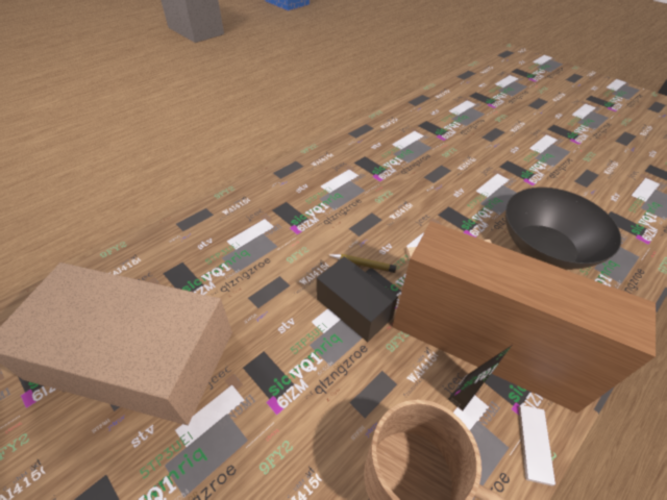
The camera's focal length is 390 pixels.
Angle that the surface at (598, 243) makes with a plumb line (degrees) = 36°
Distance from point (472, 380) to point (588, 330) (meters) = 0.114 metres
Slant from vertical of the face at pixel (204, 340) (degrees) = 1°
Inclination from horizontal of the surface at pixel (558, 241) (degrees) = 0°
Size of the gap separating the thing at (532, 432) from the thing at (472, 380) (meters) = 0.041 metres
